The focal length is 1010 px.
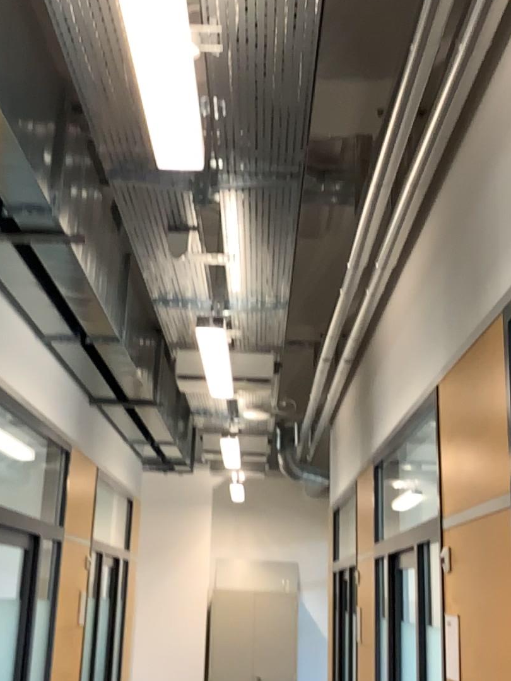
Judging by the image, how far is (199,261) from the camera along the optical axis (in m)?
4.46

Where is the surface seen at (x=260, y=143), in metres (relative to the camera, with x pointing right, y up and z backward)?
(0.02, 0.64, -3.24)

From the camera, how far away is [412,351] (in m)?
4.57

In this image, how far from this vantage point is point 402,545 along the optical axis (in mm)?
4585

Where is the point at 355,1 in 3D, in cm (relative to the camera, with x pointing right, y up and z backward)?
(35, 120, -354)

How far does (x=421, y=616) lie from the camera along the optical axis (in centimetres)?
411

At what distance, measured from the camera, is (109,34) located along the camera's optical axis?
8.46ft

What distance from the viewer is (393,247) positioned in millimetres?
4538

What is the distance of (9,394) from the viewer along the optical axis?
4.54 meters

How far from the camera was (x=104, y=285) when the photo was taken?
4466 millimetres

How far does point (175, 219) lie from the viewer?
397 cm

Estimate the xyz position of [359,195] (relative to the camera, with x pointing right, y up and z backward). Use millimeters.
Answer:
(430, 599, -4184)
